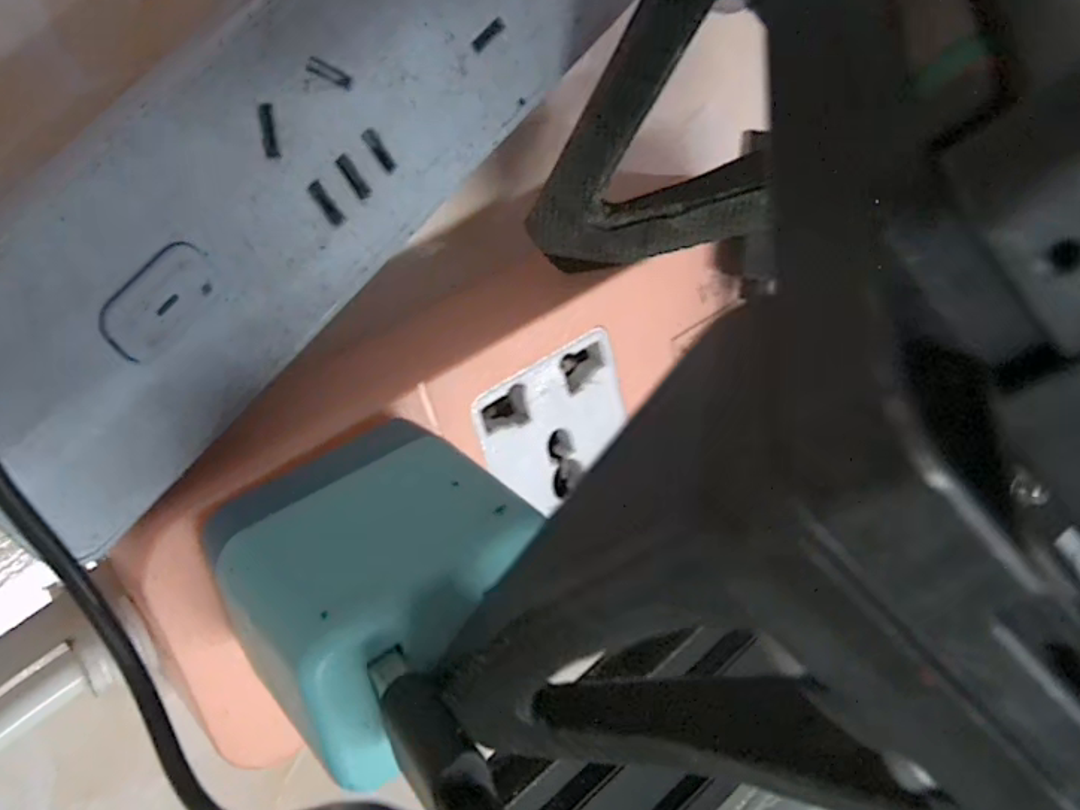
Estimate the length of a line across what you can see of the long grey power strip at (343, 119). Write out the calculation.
Actual span ≈ 4.4 cm
Edge pixels: (239, 9), (431, 212)
Apparent span = √((431 - 239)² + (212 - 9)²) = 279 px
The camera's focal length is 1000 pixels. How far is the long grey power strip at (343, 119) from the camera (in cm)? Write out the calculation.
Depth = focal length × actual span / apparent span = 1000 × 4.4 / 279 = 15.8 cm
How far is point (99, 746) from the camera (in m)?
0.189
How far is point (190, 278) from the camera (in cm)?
15.4
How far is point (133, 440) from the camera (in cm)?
15.5
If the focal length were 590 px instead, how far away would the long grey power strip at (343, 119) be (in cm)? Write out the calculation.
Depth = focal length × actual span / apparent span = 590 × 4.4 / 279 = 9.3 cm
